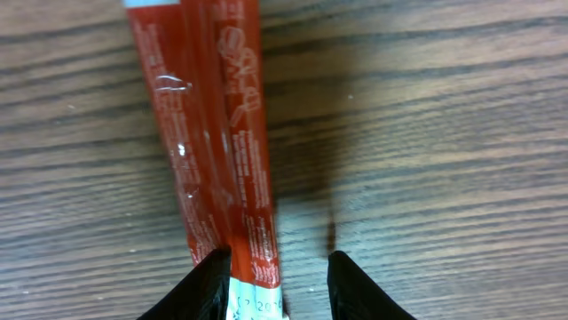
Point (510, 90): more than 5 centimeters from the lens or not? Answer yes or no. Yes.
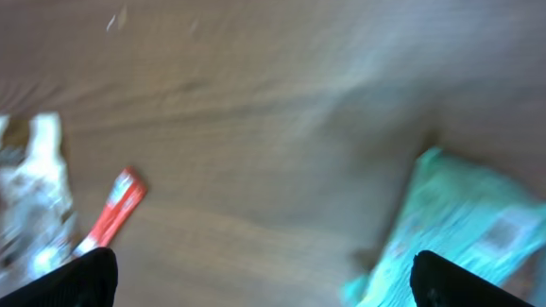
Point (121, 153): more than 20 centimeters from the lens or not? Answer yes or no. Yes.
